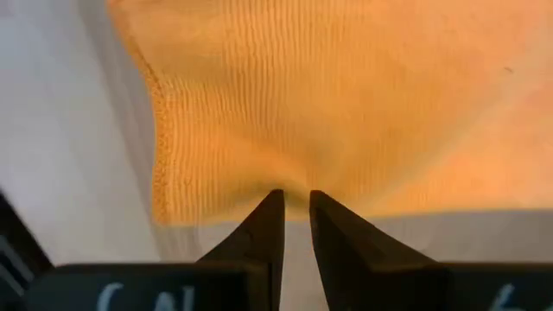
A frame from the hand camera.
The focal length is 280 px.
Measured from the fingertips in the gripper frame, the orange cloth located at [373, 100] lies 1.0 inches to the right, 1.5 inches up and 0.4 inches forward.
